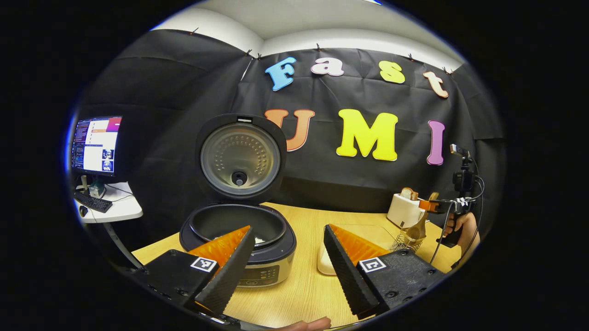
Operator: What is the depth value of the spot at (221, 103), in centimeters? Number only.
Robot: 87
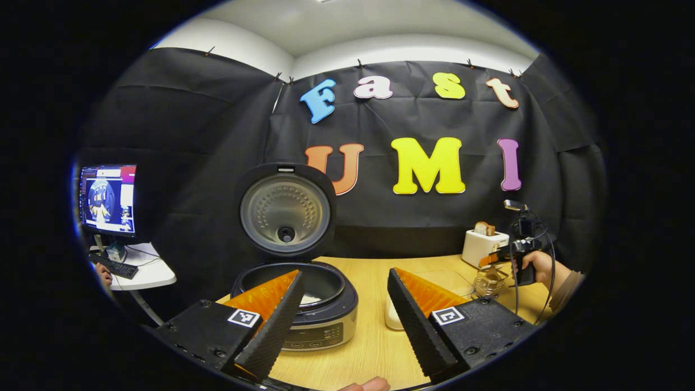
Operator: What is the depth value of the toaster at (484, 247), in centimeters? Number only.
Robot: 51
